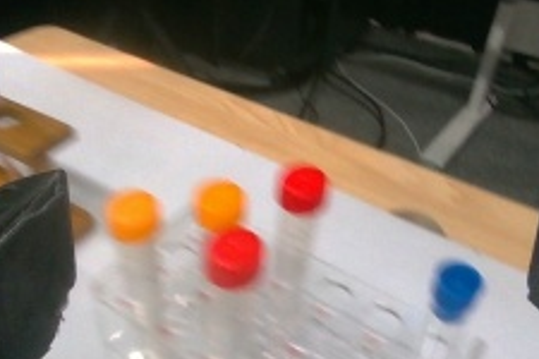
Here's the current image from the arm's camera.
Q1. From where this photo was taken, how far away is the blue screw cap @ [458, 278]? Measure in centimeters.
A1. 18.4 centimeters

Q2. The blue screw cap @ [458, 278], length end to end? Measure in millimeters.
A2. 22 millimeters

